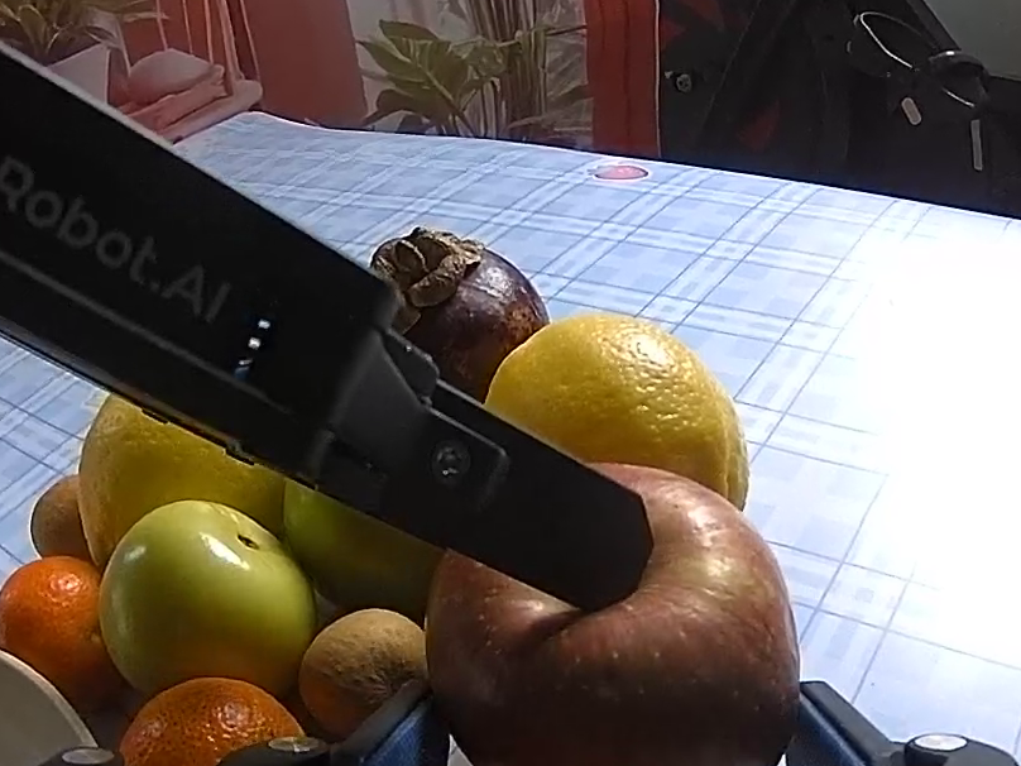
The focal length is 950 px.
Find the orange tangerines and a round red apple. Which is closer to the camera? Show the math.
Orange tangerines: at (44, 620), depth ≈ 18.3 cm
Round red apple: at (619, 683), depth ≈ 11.5 cm
Comparison: 11.5 < 18.3
Closer to the camera: round red apple
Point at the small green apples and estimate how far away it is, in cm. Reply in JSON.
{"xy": [209, 601], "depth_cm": 17.3}
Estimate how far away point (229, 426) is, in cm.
8.1
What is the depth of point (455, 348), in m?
0.233
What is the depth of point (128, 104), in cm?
81.9
